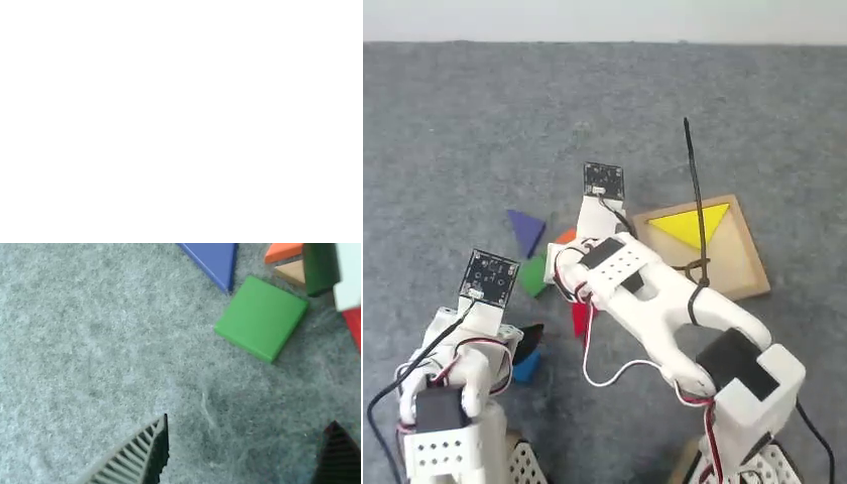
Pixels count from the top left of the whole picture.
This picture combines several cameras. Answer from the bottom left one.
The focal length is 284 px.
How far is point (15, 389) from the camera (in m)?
0.19
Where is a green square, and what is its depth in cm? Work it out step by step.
Pixel: (261, 317)
Endpoints: (242, 347), (279, 288)
Apparent size = √((279 - 242)² + (347 - 288)²) = 70 px
True size ≈ 3.5 cm
Depth = focal length × true size / apparent size = 284 × 3.5 / 70 = 14.2 cm
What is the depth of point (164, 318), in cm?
16.8
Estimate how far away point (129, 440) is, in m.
0.11
